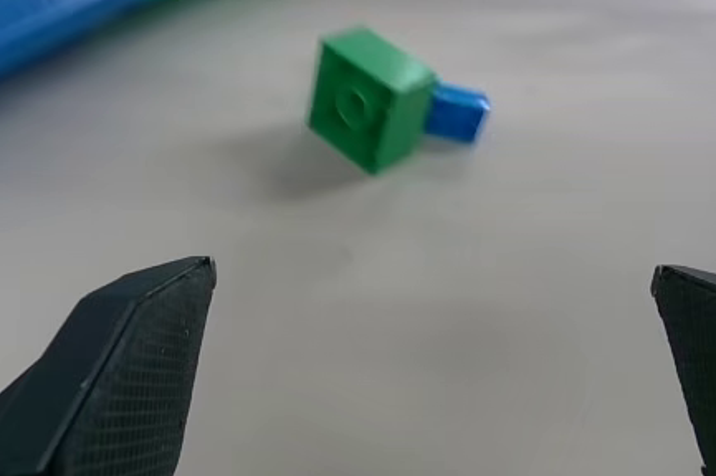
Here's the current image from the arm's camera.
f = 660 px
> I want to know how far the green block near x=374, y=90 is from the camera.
194 millimetres.
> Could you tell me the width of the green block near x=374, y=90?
39 millimetres.
